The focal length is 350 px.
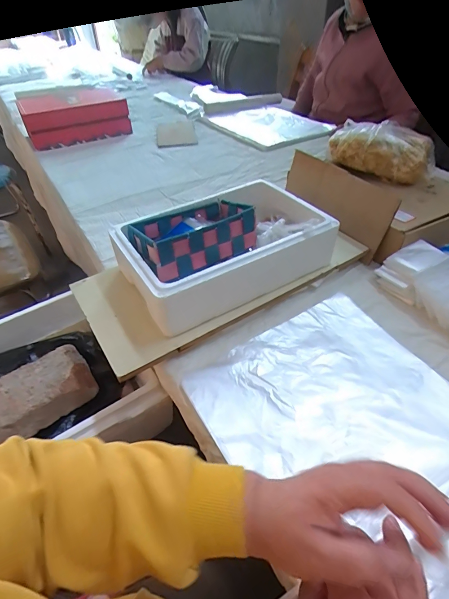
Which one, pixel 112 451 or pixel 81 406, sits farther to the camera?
pixel 81 406

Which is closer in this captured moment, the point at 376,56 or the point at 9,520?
the point at 9,520

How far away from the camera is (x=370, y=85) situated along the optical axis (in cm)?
106.1

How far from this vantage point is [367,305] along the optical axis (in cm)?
56.8

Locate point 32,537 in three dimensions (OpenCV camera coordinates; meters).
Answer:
(-0.140, 0.173, 0.252)

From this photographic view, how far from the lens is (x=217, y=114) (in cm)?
124.3

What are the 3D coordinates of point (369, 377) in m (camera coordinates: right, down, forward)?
(0.194, 0.105, 0.464)

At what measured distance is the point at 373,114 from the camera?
1.113 m

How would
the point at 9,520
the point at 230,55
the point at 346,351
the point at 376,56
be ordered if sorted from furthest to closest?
the point at 230,55, the point at 376,56, the point at 346,351, the point at 9,520

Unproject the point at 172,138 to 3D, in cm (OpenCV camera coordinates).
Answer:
(-16.8, -52.3, 112.0)

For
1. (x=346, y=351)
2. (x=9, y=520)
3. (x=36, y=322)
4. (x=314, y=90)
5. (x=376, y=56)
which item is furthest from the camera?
(x=314, y=90)

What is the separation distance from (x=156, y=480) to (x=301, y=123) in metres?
1.165

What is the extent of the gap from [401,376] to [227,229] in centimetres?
32.2

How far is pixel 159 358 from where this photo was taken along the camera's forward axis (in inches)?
18.81

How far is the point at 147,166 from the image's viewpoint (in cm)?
96.3

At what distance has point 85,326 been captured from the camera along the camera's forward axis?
742mm

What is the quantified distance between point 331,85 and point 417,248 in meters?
0.830

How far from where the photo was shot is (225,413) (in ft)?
1.421

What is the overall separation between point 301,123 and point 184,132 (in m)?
0.393

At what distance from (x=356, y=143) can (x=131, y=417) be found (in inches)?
25.92

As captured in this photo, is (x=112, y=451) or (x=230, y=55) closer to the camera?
(x=112, y=451)

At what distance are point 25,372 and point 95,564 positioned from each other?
390 mm

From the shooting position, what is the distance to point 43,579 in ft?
0.822
